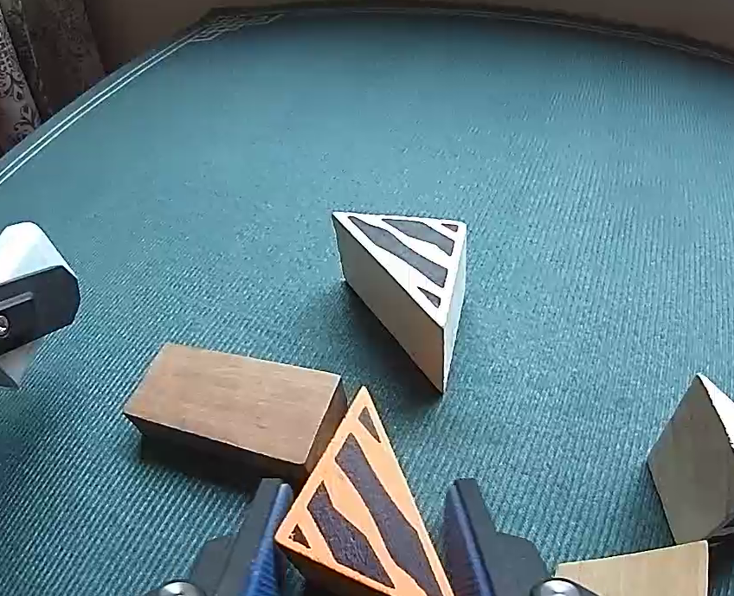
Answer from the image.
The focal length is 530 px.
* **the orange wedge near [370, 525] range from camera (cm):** 9.5
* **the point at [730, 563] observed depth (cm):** 10.1
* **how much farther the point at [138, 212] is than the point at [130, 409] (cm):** 10.1
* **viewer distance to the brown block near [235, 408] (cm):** 13.8
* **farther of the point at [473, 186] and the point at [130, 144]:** point at [130, 144]
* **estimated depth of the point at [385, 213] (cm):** 21.5
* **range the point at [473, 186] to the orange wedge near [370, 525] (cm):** 16.2
